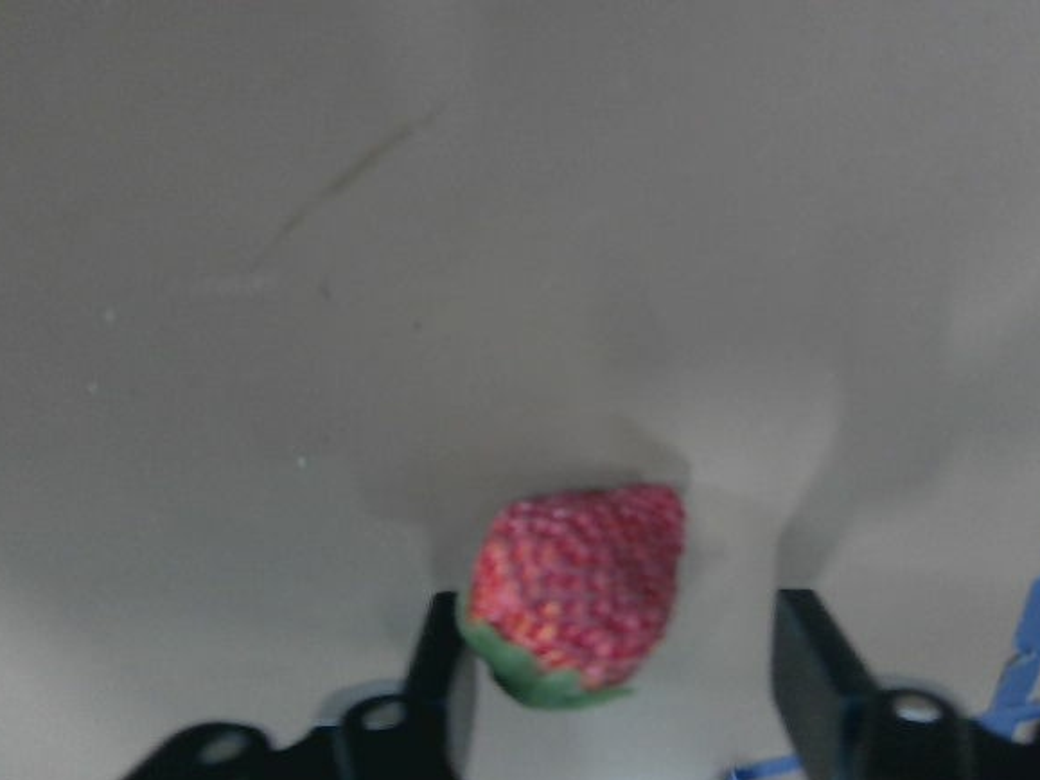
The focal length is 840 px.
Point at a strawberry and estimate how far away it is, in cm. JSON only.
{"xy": [564, 610], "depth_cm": 11.7}
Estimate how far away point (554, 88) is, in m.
0.092
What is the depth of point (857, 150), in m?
0.102
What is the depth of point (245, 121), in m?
0.090
